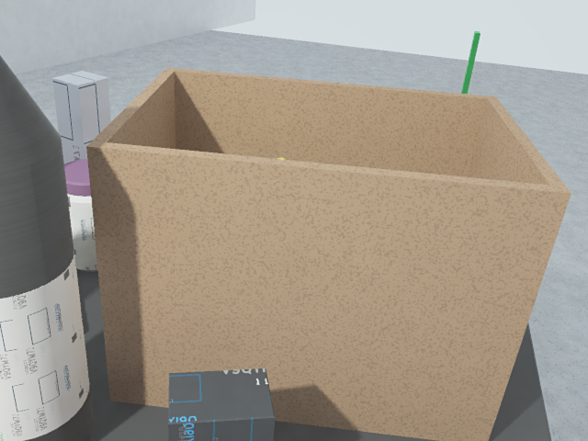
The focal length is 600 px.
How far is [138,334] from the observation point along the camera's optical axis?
0.44 meters

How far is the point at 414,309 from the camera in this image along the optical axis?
41.6cm

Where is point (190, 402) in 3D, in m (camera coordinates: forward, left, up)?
(0.357, 0.062, -0.109)

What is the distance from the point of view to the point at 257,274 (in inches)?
16.18

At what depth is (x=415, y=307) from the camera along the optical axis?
0.41 metres

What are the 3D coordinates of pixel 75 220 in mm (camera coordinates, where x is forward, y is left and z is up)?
(598, 221, 0)

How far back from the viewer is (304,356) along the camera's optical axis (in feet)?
1.45

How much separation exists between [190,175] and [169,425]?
0.15 meters

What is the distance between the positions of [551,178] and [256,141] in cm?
27.4

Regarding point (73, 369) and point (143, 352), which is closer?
point (73, 369)

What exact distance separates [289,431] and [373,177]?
221mm

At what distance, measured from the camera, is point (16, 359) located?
14.14 inches

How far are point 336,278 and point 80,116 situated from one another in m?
0.37

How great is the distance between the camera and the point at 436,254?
0.39m

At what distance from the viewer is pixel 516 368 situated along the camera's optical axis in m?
0.56

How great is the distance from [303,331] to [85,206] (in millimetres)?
283

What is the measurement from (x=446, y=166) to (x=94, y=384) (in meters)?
0.37

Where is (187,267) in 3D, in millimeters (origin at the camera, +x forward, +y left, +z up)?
(412, 74, -33)

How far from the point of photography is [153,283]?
42.1 cm
